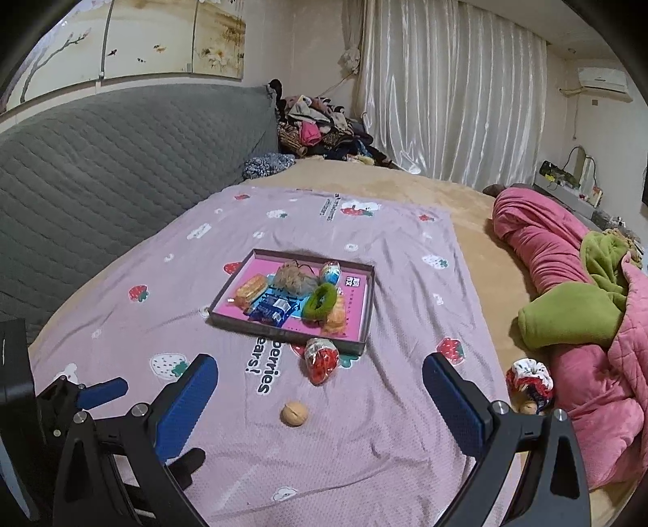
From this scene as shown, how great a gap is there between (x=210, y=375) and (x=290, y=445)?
249mm

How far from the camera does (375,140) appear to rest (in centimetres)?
221.2

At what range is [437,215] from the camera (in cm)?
89.5

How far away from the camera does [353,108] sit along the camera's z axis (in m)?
2.186

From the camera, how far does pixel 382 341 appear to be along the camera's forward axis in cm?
43.8

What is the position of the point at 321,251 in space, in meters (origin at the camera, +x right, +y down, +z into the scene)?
(-0.001, -0.085, 0.652)

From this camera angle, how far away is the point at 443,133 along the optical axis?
6.609 ft

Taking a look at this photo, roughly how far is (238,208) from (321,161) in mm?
997

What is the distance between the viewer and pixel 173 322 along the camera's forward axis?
0.446 m

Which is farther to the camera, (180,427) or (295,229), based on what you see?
(295,229)

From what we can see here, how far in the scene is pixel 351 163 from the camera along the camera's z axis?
1.589 meters

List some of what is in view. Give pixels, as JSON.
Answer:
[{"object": "pink quilt", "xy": [567, 365]}]

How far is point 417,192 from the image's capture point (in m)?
1.156

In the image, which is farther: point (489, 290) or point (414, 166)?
point (414, 166)

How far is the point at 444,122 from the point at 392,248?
228.1 centimetres

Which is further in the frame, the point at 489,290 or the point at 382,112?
the point at 382,112

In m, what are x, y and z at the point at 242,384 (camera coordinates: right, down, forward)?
(-0.126, 0.160, 0.360)

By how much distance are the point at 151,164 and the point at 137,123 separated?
7.28 inches
